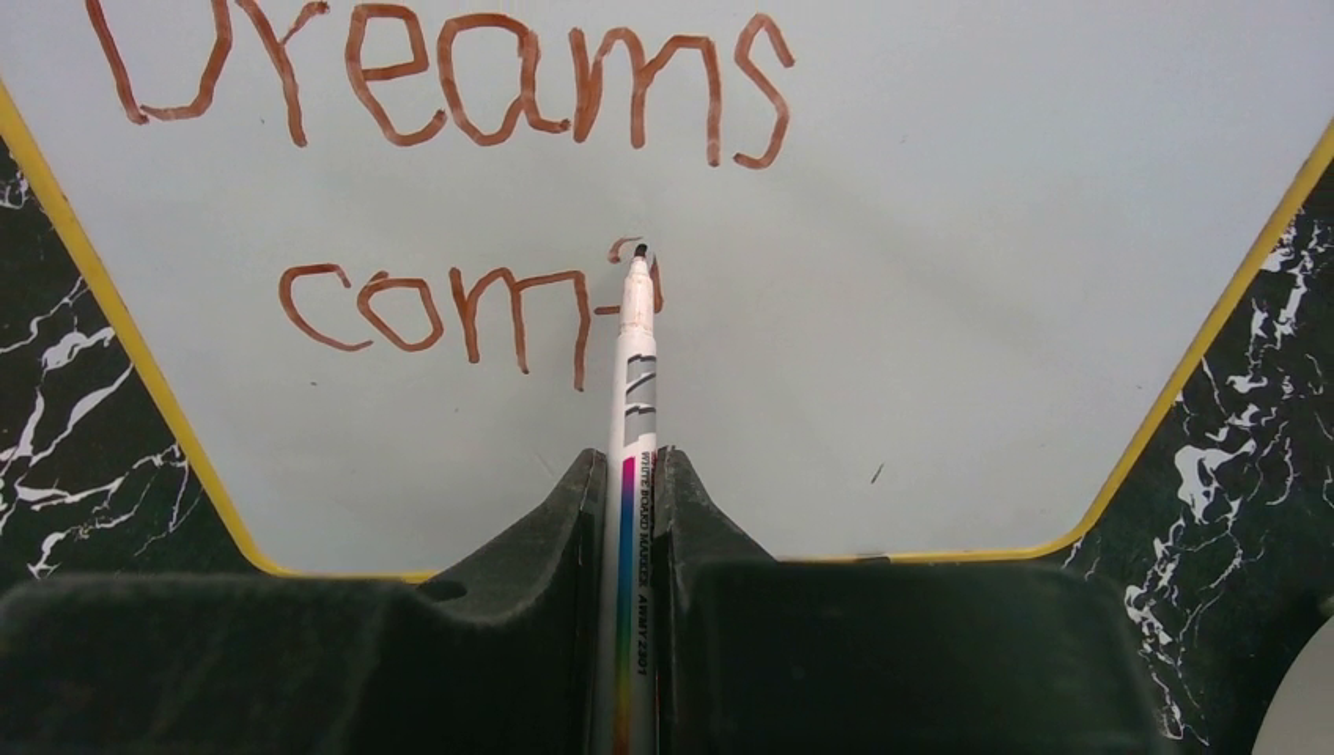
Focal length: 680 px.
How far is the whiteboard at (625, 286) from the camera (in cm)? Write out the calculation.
Physical size ~ 34.1 cm
Endpoints: (96, 286), (1226, 286)
Apparent size = 1226 - 96 = 1130 px
Depth = focal length * physical size / apparent size = 680 * 34.1 / 1130 = 20.5 cm
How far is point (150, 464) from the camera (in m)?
0.301
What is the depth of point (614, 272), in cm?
19.9
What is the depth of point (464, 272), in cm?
19.6
